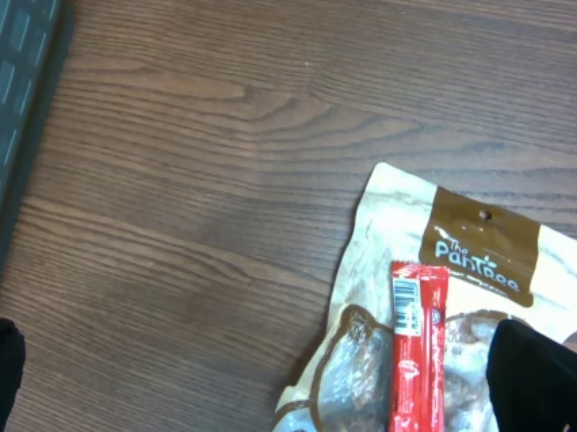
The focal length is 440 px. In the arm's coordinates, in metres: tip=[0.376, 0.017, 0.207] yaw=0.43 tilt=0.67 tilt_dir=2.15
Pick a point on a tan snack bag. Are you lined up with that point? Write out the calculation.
Tan snack bag: pixel (526, 271)
Where the gripper would land if lowered vertically: (285, 302)
Gap right in the picture ≈ 0.151 m
Gap up in the picture ≈ 0.021 m
Picture right, in the arm's axes = (cos(yaw), sin(yaw)) = (cos(0.43), sin(0.43)) = (0.909, 0.417)
Picture up, in the arm's axes = (-sin(yaw), cos(yaw)) = (-0.417, 0.909)
Move = gap right × picture right + gap up × picture up = 0.151 × (0.909, 0.417) + 0.021 × (-0.417, 0.909) = (0.129, 0.082) m
New position = tip + move = (0.376, 0.017) + (0.129, 0.082) = (0.505, 0.099) m
Distance to move = √(0.129² + 0.082²) = 0.153 m
Lined up (within 0.02 m)? 0.153 ≥ 0.02, so no
